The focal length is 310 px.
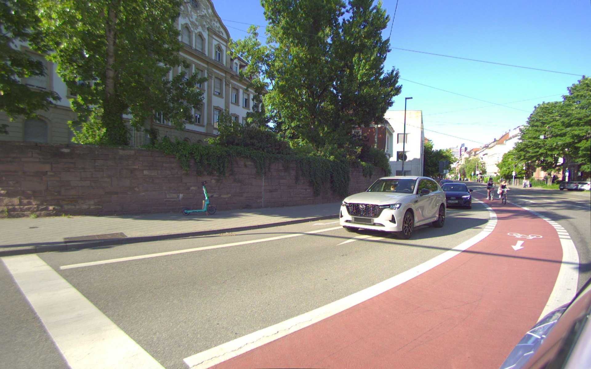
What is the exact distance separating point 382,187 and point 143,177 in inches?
339

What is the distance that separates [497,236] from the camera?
27.3 ft

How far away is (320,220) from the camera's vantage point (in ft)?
37.5

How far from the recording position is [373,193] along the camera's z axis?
873cm

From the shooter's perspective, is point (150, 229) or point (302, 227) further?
point (302, 227)

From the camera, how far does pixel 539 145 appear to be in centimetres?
5501

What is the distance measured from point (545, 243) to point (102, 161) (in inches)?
519

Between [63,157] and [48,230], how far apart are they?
328cm

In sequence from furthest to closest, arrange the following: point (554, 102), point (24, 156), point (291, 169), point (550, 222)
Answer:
1. point (554, 102)
2. point (291, 169)
3. point (550, 222)
4. point (24, 156)

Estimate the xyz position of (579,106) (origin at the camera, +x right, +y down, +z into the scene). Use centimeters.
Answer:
(3820, -950, 4050)

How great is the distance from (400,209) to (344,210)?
160 cm

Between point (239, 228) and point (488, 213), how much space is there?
11.4 meters

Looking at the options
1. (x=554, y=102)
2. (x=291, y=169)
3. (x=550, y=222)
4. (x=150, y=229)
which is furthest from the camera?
(x=554, y=102)

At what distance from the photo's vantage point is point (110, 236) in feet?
24.5

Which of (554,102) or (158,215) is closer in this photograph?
(158,215)

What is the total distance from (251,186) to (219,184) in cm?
149

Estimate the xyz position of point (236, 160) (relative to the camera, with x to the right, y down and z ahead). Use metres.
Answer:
(-2.35, -0.83, 13.17)

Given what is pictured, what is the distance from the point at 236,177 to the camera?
1325 centimetres

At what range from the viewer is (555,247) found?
273 inches

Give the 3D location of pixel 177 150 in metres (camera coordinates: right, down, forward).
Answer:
(-4.38, -1.13, 11.70)

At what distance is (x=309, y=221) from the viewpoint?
11184mm

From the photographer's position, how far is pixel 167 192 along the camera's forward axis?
11.7 meters

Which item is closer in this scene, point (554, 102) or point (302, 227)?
point (302, 227)
